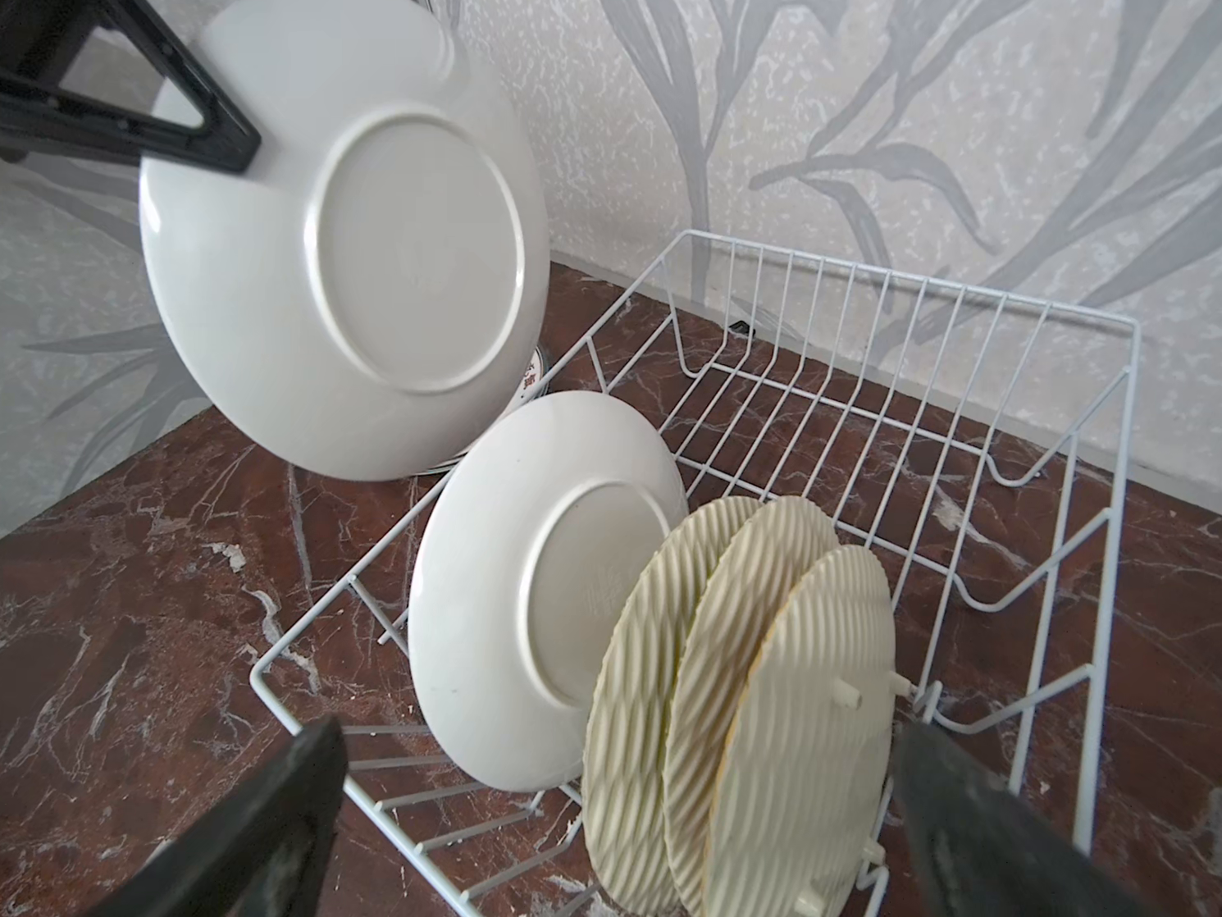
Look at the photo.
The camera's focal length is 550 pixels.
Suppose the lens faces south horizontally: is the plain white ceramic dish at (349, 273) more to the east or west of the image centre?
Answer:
east
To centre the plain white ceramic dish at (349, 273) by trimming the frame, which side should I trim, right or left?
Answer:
right
